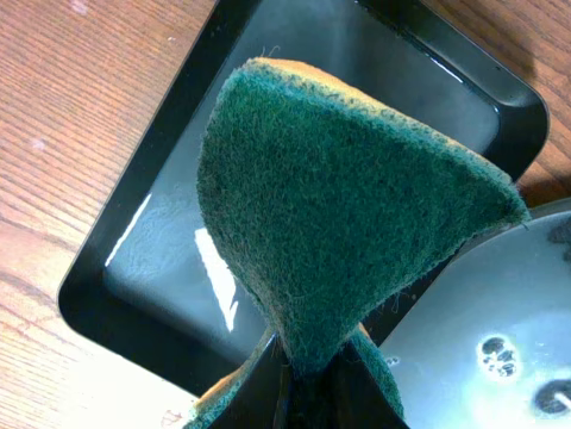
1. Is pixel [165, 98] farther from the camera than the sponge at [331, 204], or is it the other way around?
pixel [165, 98]
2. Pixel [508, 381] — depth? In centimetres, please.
28.4
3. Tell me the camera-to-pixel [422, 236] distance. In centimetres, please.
7.2
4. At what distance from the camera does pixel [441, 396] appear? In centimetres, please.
29.1
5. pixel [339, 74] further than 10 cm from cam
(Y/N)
Y
